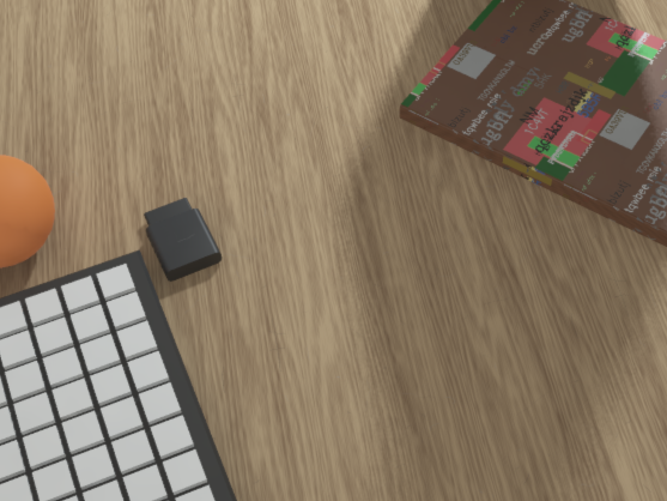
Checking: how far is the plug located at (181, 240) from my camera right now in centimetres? 59.4
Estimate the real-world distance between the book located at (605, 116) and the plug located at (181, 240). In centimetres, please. 25.0
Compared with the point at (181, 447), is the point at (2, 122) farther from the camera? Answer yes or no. Yes
